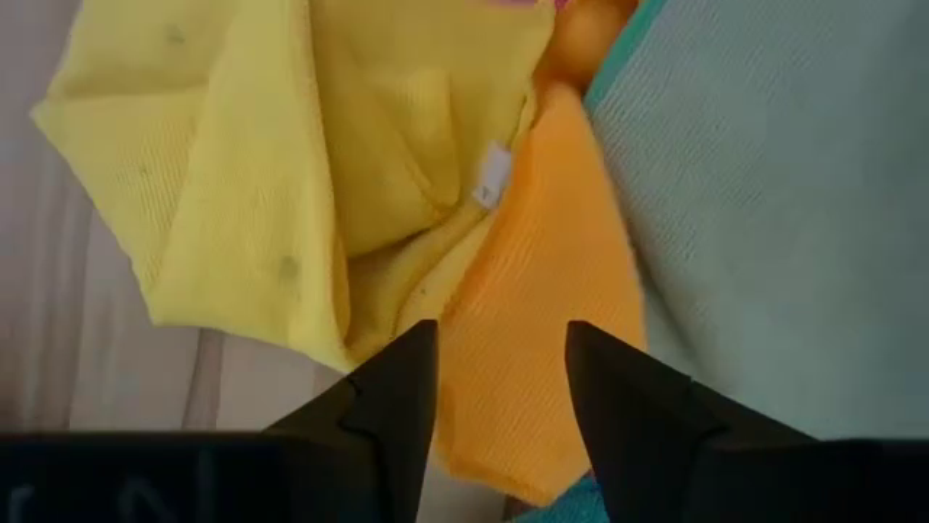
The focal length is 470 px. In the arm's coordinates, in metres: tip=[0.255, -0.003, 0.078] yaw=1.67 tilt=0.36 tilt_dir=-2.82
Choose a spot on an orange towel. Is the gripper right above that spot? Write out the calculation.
Orange towel: at (549, 275)
Where the gripper would land: (511, 330)
Gap right in the image: about 0.011 m
Gap up in the image: about 0.016 m
Image right, in the arm's axes = (cos(yaw), sin(yaw)) = (cos(1.67), sin(1.67)) = (-0.099, 0.995)
Image up, in the arm's axes = (-sin(yaw), cos(yaw)) = (-0.995, -0.099)
Move = gap right * image right + gap up * image up = 0.011 * (-0.099, 0.995) + 0.016 * (-0.995, -0.099) = (-0.017, 0.009) m
Target = tip + move = (0.255, -0.003) + (-0.017, 0.009) = (0.238, 0.006) m
Length of the move = sqrt((-0.017)^2 + 0.009^2) = 0.019 m
Lined up (within 0.02 m)? 0.019 < 0.02, so yes
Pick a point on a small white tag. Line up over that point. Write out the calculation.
Small white tag: at (498, 160)
Where the gripper would land: (511, 330)
Gap right in the image: about -0.005 m
Gap up in the image: about 0.056 m
Image right, in the arm's axes = (cos(yaw), sin(yaw)) = (cos(1.67), sin(1.67)) = (-0.099, 0.995)
Image up, in the arm's axes = (-sin(yaw), cos(yaw)) = (-0.995, -0.099)
Move = gap right * image right + gap up * image up = -0.005 * (-0.099, 0.995) + 0.056 * (-0.995, -0.099) = (-0.055, -0.011) m
Target = tip + move = (0.255, -0.003) + (-0.055, -0.011) = (0.200, -0.014) m
Length of the move = sqrt((-0.055)^2 + (-0.011)^2) = 0.056 m
Lined up before moving (within 0.02 m)? 0.056 >= 0.02, so no
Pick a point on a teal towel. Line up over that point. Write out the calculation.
Teal towel: at (759, 95)
Where the gripper would land: (511, 330)
Gap right in the image: about 0.076 m
Gap up in the image: about 0.072 m
Image right, in the arm's axes = (cos(yaw), sin(yaw)) = (cos(1.67), sin(1.67)) = (-0.099, 0.995)
Image up, in the arm's axes = (-sin(yaw), cos(yaw)) = (-0.995, -0.099)
Move = gap right * image right + gap up * image up = 0.076 * (-0.099, 0.995) + 0.072 * (-0.995, -0.099) = (-0.079, 0.068) m
Target = tip + move = (0.255, -0.003) + (-0.079, 0.068) = (0.176, 0.065) m
Length of the move = sqrt((-0.079)^2 + 0.068^2) = 0.104 m
Lined up before moving (within 0.02 m)? 0.104 >= 0.02, so no
